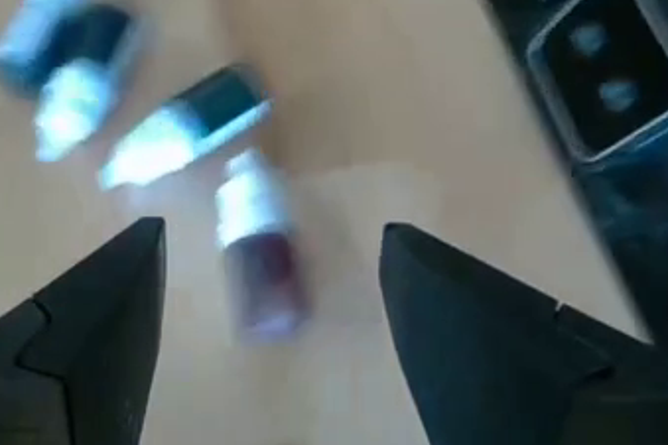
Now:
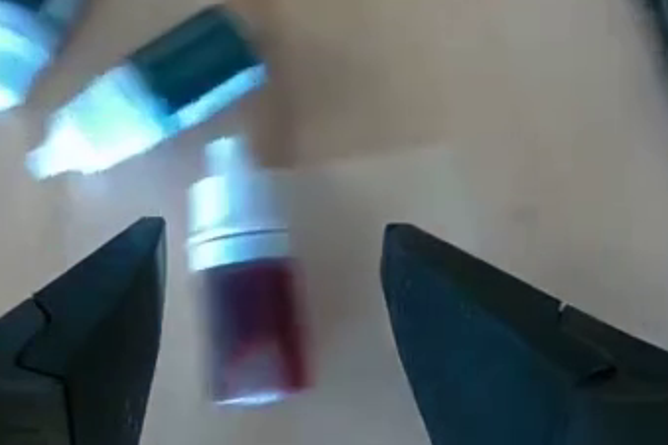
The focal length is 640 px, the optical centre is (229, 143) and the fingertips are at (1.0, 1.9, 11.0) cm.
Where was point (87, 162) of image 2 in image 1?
[141, 176]
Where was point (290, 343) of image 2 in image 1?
[295, 291]
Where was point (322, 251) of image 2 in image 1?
[316, 230]
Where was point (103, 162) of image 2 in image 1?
[153, 175]
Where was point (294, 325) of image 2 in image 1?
[297, 280]
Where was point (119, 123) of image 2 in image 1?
[167, 145]
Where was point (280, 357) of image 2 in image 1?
[288, 300]
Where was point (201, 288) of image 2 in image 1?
[230, 256]
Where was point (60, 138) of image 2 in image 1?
[122, 159]
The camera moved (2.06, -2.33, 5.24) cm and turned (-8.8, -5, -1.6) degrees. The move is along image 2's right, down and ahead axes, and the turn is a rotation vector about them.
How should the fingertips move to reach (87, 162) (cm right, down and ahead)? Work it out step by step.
Same point in image 1: (141, 176)
Lens distortion: small
Corrected for the turn = (141, 176) rotated by (8.8, 5, 1.6) degrees = (198, 76)
Parallax in x = 198 − 87 = 111 px
Pixels from centre = 198 − 229 = -31 px
Depth = (focal length × move right − pixels from centre × move ahead) ÷ parallax = (640 × 2.06 − (-31) × 5.24) ÷ 111 = (1318.4 − (-162.44)) ÷ 111 = 1480.84 ÷ 111 = 13.3 cm
Right of the camera = (x − centre x) × depth ÷ focal length = (87 − 229) × 13.3 ÷ 640 = -3.0 cm
Down from the camera = (y − centre y) × depth ÷ focal length = (162 − 143) × 13.3 ÷ 640 = 0.4 cm
Offset = (right, down, depth) − fingertips = (-3.0, 0.4, 13.3) − (1.0, 1.9, 11.0) = (-4.0, -1.5, 2.3) cm
Is that point where the fingertips would close? no
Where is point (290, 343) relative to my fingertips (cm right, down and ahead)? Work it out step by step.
Same point in image 1: (295, 291)
Lens distortion: small
Corrected for the turn = (295, 291) rotated by (8.8, 5, 1.6) degrees = (347, 194)
Parallax in y = 194 − 343 = -149 px
Pixels from centre = 194 − 143 = 51 px
Depth = (focal length × move down − pixels from centre × move ahead) ÷ parallax = (640 × (-2.33) − 51 × 5.24) ÷ (-149) = (-1491.2 − 267.24) ÷ (-149) = -1758.44 ÷ (-149) = 11.8 cm
Right of the camera = (x − centre x) × depth ÷ focal length = (290 − 229) × 11.8 ÷ 640 = 1.1 cm
Down from the camera = (y − centre y) × depth ÷ focal length = (343 − 143) × 11.8 ÷ 640 = 3.7 cm
Offset = (right, down, depth) − fingertips = (1.1, 3.7, 11.8) − (1.0, 1.9, 11.0) = (0.1, 1.8, 0.8) cm
Is that point where the fingertips would close? no
